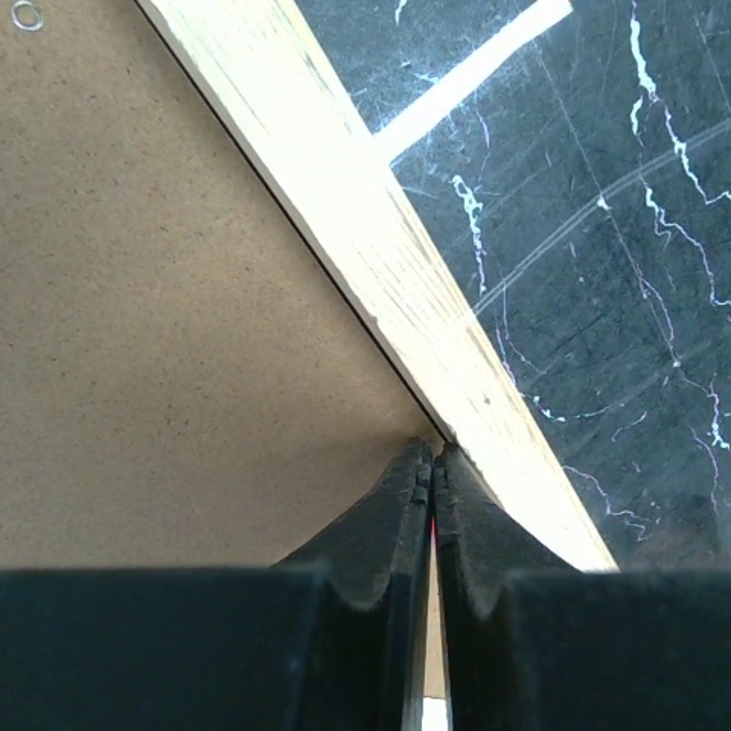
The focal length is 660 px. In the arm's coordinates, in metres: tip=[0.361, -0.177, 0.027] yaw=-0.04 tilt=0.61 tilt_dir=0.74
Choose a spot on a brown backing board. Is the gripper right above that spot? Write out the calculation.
Brown backing board: pixel (67, 274)
Where the gripper would land: (415, 433)
Gap right in the image ≈ -0.063 m
Gap up in the image ≈ 0.050 m
Image right, in the arm's axes = (cos(yaw), sin(yaw)) = (cos(-0.04), sin(-0.04)) = (0.999, -0.040)
Image up, in the arm's axes = (-sin(yaw), cos(yaw)) = (0.040, 0.999)
Move = gap right × image right + gap up × image up = -0.063 × (0.999, -0.040) + 0.050 × (0.040, 0.999) = (-0.061, 0.052) m
New position = tip + move = (0.361, -0.177) + (-0.061, 0.052) = (0.300, -0.125) m
Length of the move = √((-0.061)² + 0.052²) = 0.080 m
Lined up (within 0.02 m)? 0.080 ≥ 0.02, so no
